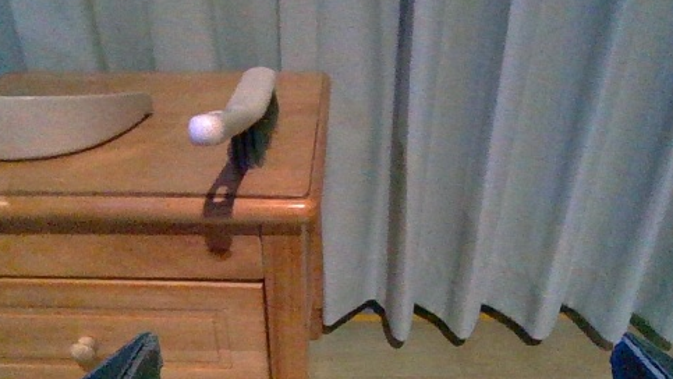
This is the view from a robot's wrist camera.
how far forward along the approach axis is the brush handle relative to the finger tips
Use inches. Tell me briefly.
Approximately 12.7 inches.
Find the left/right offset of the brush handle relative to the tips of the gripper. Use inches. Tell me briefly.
4.0 inches left, roughly.
